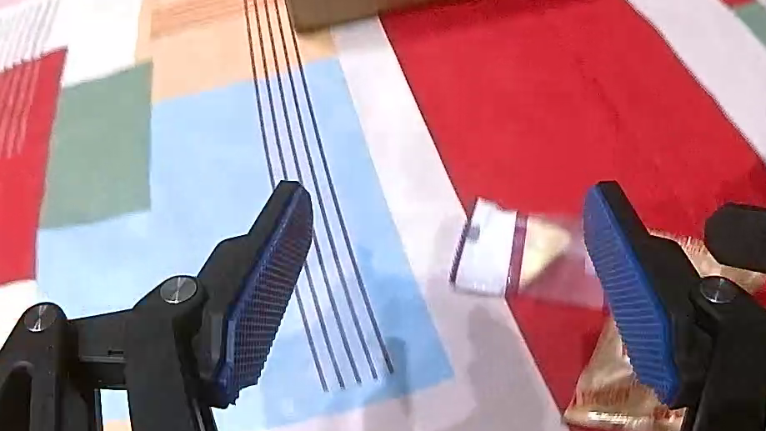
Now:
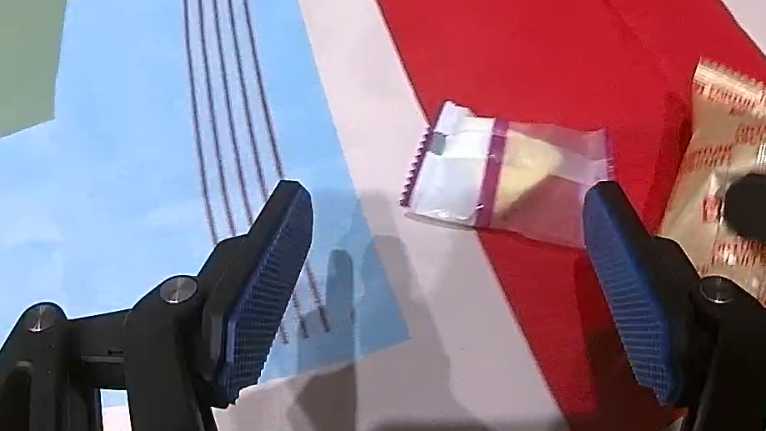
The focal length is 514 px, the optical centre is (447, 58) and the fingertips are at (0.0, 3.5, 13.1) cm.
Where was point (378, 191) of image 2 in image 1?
[430, 272]
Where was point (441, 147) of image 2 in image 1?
[476, 237]
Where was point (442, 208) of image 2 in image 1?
[479, 284]
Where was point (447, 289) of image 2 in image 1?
[479, 342]
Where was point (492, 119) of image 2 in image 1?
[515, 212]
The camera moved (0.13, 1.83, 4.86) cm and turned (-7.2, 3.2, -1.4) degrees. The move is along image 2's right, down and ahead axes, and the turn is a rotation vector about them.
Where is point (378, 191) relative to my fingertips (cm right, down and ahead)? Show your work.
Match in image 1: (430, 272)
Lens distortion: too large to triangulate
Depth by eye ≈ 15.8 cm
Right of the camera = (x − centre x) × depth ÷ focal length = (378 − 447) × 15.8 ÷ 514 = -2.1 cm
Down from the camera = (y − centre y) × depth ÷ focal length = (191 − 58) × 15.8 ÷ 514 = 4.1 cm
From the fingertips = (right, down, depth) − fingertips = (-2.1, 4.1, 15.8) − (0.0, 3.5, 13.1) = (-2.1, 0.6, 2.7) cm
Between the fingers? no
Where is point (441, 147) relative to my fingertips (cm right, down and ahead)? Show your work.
Match in image 1: (476, 237)
Lens distortion: too large to triangulate
Depth by eye ≈ 16.3 cm
Right of the camera = (x − centre x) × depth ÷ focal length = (441 − 447) × 16.3 ÷ 514 = -0.2 cm
Down from the camera = (y − centre y) × depth ÷ focal length = (147 − 58) × 16.3 ÷ 514 = 2.8 cm
From the fingertips = (right, down, depth) − fingertips = (-0.2, 2.8, 16.3) − (0.0, 3.5, 13.1) = (-0.2, -0.7, 3.2) cm
Between the fingers? no
